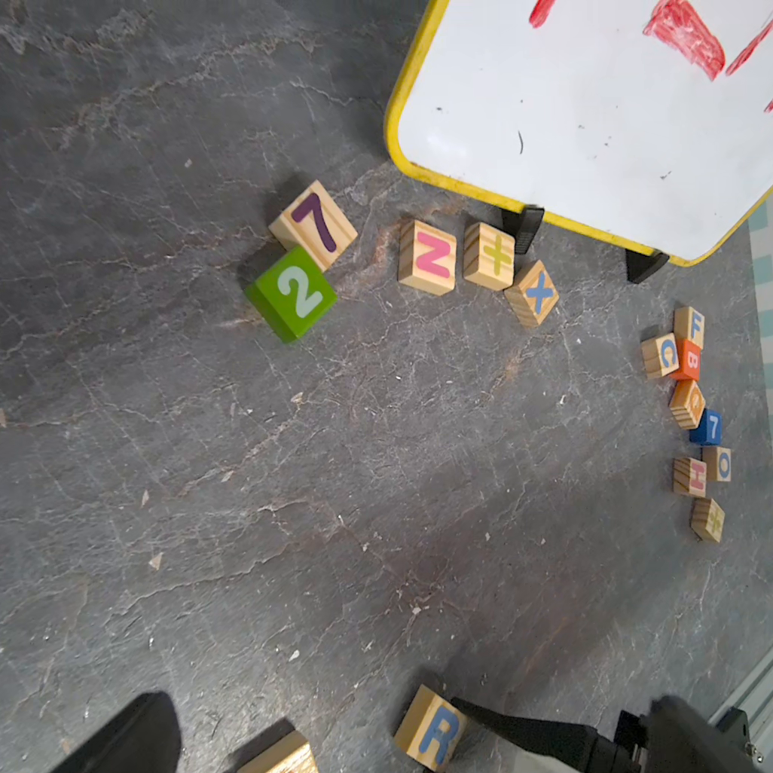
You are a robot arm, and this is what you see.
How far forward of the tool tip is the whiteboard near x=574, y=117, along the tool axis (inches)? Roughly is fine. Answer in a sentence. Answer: The forward distance from the fingertips along the approach axis to the whiteboard near x=574, y=117 is 10 in.
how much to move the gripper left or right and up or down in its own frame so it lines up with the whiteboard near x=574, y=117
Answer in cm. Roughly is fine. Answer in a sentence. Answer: The sideways and vertical offset from the gripper's axis to the whiteboard near x=574, y=117 is 9 cm to the right and 11 cm up.
